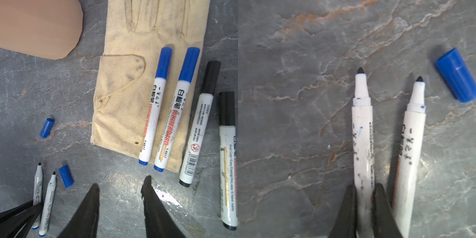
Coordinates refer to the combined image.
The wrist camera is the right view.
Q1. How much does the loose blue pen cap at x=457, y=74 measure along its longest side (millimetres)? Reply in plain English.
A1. From one end to the other, the loose blue pen cap at x=457, y=74 is roughly 35 millimetres.

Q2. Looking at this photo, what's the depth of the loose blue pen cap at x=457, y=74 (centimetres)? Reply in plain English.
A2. The depth of the loose blue pen cap at x=457, y=74 is 8.8 centimetres.

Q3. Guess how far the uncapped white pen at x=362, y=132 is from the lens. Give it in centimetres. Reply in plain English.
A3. Measured from the camera, the uncapped white pen at x=362, y=132 is 8.4 centimetres away.

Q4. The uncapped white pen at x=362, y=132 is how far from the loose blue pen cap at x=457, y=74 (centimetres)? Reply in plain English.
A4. As the crow flies, the loose blue pen cap at x=457, y=74 to the uncapped white pen at x=362, y=132 is 7.2 centimetres.

